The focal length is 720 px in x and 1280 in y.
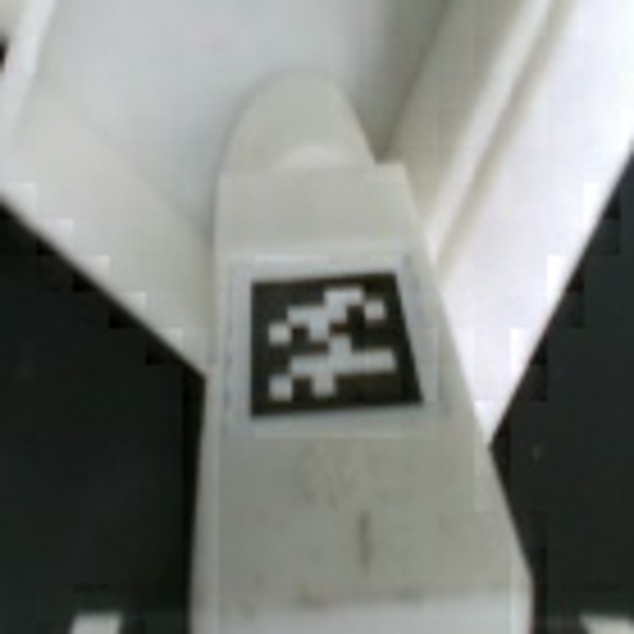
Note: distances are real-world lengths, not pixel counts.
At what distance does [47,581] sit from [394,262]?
0.351 ft

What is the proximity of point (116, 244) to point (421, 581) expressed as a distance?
0.076m

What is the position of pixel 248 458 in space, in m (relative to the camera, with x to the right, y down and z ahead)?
(-0.007, 0.008, 0.074)

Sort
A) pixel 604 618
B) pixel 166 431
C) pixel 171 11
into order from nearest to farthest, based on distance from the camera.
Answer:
pixel 171 11
pixel 166 431
pixel 604 618

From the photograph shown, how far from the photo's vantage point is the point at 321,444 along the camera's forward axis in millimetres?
75

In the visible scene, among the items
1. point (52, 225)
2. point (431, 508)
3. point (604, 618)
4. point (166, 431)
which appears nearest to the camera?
point (431, 508)

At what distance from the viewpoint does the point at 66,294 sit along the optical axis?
147 millimetres

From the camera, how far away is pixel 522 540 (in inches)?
7.24

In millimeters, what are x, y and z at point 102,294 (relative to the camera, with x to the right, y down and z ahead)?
(-44, -3, 148)

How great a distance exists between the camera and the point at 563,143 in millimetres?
127

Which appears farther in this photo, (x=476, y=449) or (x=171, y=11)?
(x=171, y=11)

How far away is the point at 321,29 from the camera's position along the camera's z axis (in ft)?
0.466

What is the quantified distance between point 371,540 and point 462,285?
6.8cm

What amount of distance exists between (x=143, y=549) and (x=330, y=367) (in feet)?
0.320

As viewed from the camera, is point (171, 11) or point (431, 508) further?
point (171, 11)

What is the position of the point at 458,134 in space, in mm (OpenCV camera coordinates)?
(26, -19, 131)

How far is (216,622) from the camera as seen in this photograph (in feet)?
0.208

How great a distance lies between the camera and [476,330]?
5.20 inches

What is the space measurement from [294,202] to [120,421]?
0.072 metres

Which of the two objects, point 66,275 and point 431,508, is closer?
point 431,508

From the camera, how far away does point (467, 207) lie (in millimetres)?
131

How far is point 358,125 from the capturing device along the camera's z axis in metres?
0.145

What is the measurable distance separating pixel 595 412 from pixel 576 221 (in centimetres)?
5.7
